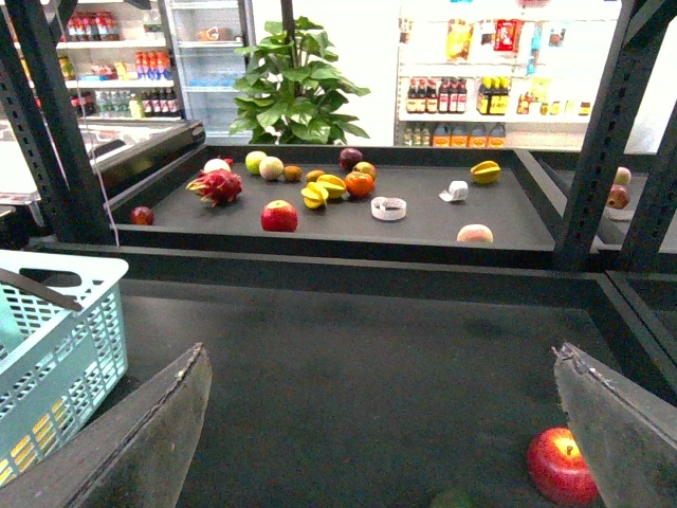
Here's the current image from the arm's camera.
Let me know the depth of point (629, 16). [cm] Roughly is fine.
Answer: 58 centimetres
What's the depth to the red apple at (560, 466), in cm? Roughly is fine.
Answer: 47 centimetres
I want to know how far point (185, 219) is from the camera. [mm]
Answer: 1159 millimetres
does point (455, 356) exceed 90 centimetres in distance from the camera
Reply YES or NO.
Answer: NO
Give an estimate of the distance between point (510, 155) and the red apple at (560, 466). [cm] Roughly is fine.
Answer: 119 centimetres
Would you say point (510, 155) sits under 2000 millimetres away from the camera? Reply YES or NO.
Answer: YES
